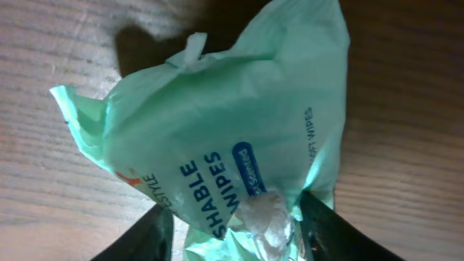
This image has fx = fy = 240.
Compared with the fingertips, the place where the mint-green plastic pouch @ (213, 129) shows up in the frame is higher.
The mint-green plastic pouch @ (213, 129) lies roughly 4 centimeters from the fingertips.
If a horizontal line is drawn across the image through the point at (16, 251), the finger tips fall above it.
